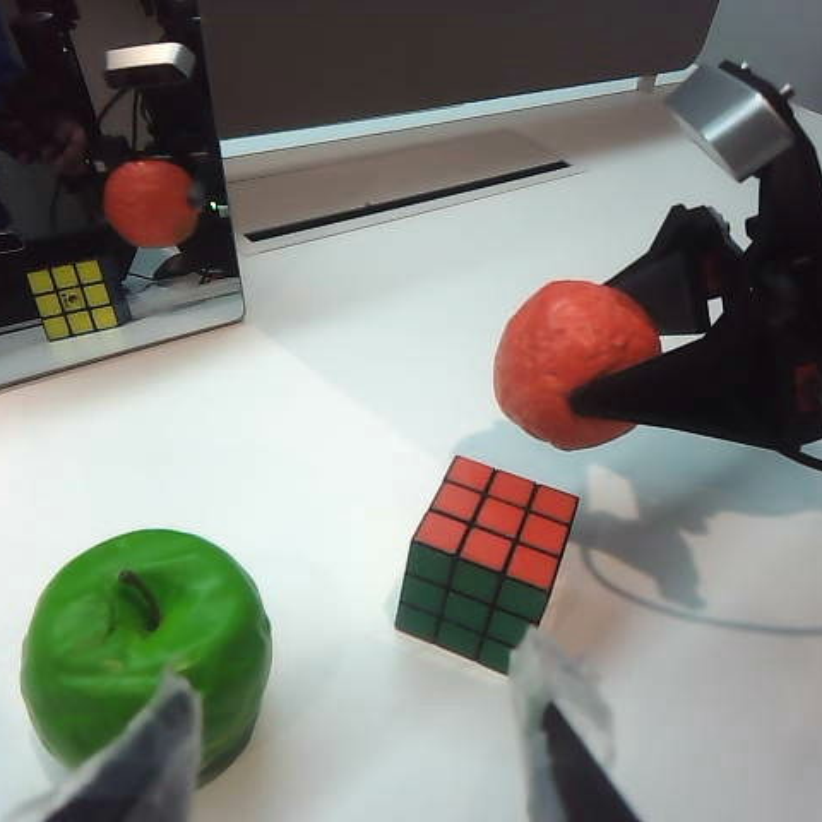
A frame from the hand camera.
State the lateral offset of the cube at (490, 540) with respect to the gripper tips.

Right 30 mm.

